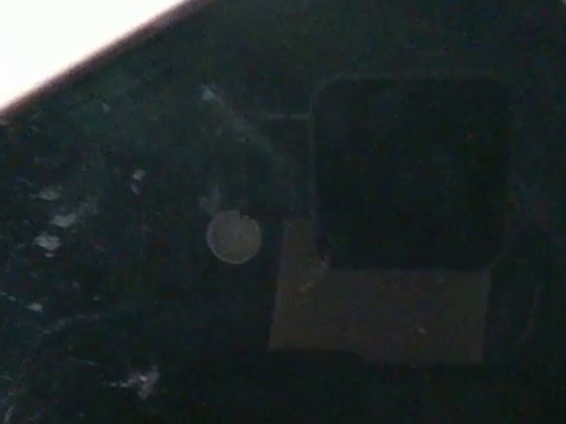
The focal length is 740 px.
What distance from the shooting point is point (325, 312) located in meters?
0.09

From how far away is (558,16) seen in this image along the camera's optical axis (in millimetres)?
84

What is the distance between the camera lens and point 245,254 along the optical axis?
3.42 inches

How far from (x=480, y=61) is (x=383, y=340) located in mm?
34

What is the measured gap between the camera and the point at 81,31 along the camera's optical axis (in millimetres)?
94

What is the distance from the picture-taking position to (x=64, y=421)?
88 mm

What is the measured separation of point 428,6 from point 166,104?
0.03m

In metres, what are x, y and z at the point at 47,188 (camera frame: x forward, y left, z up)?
(0.089, 0.027, 0.003)

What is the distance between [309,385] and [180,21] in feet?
0.15

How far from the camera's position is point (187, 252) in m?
0.09

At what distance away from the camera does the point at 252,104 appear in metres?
0.09

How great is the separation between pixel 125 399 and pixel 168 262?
0.02 meters

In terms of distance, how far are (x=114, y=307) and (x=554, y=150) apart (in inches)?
2.13

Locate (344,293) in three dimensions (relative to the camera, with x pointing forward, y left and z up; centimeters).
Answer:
(8.6, -0.7, -1.0)

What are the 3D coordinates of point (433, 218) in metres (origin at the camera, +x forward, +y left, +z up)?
(0.085, -0.017, -0.001)

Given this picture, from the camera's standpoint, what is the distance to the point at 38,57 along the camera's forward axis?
3.73 inches

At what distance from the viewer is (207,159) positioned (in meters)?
0.09

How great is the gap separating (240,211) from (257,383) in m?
0.02
